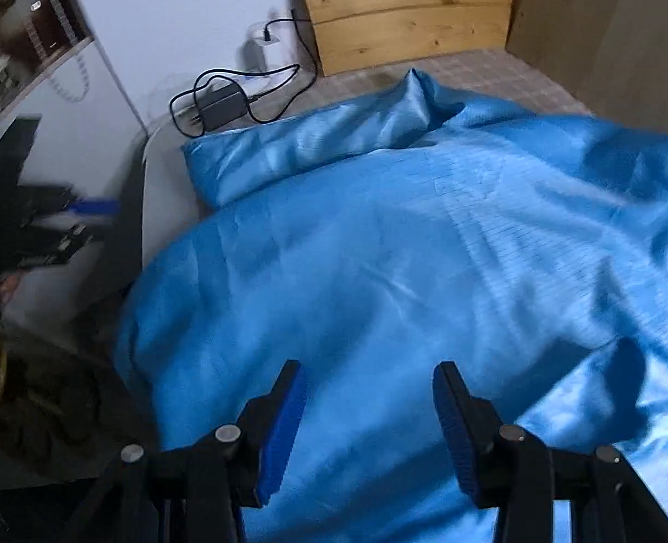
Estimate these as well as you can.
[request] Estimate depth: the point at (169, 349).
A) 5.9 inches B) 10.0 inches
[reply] B)
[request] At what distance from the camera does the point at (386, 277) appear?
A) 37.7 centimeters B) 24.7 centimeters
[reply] B)
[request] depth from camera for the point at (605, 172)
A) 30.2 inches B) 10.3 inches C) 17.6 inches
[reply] B)
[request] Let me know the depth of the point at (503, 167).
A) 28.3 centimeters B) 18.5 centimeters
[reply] A)
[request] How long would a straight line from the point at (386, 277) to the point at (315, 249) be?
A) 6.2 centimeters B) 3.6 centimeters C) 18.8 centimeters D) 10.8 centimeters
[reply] A)
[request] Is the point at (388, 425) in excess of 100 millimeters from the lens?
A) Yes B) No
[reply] A)
